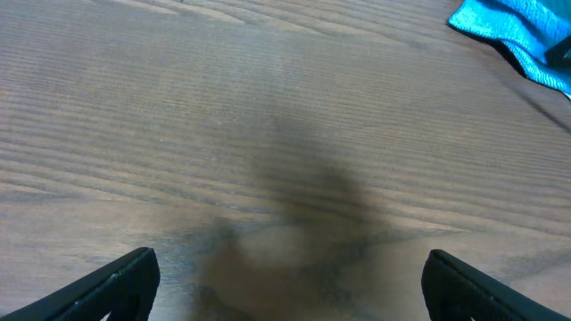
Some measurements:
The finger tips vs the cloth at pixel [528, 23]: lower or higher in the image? lower
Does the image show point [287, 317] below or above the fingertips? below
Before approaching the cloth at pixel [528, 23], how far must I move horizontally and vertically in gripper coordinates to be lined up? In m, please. right by 0.239 meters, up by 0.069 meters
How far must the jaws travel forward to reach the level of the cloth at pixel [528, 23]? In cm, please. 24.6 centimeters
